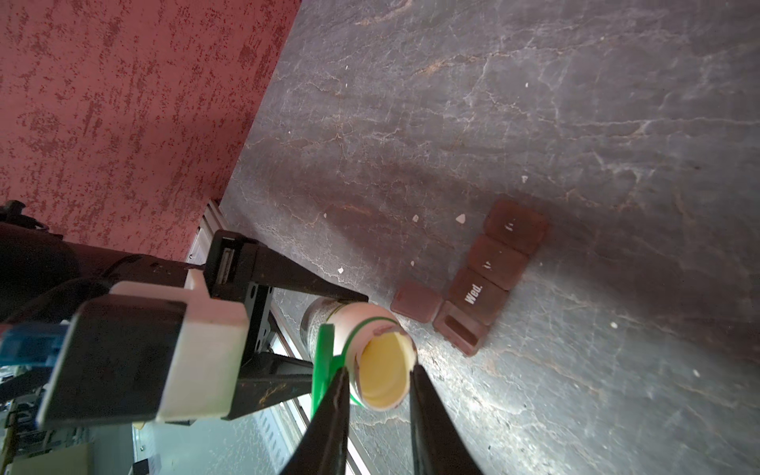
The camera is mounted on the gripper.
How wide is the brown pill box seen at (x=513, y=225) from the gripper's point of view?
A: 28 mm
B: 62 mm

A: 28 mm

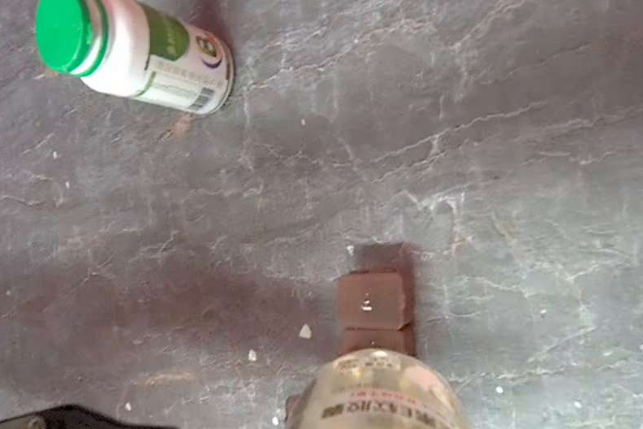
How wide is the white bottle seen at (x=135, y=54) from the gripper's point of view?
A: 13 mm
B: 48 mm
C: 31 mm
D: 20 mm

B: 48 mm

